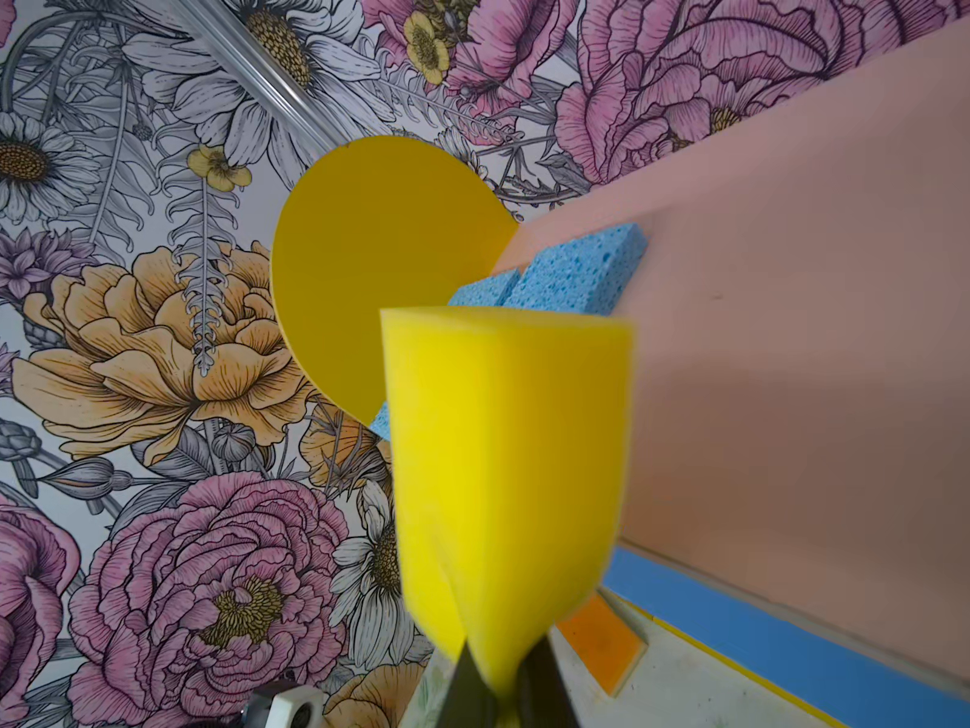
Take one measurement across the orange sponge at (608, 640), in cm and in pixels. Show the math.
Physical span ≈ 7.1 cm
Edges: (583, 662), (627, 625)
Apparent span = √((627 - 583)² + (662 - 625)²) = 57 px
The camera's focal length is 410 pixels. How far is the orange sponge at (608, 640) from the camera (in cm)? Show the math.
Depth = focal length × physical span / apparent span = 410 × 7.1 / 57 = 51.1 cm
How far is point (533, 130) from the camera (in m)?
0.468
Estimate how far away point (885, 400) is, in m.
0.095
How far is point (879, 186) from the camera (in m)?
0.127
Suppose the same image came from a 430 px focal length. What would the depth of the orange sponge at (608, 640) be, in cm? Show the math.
Depth = focal length × physical span / apparent span = 430 × 7.1 / 57 = 53.6 cm
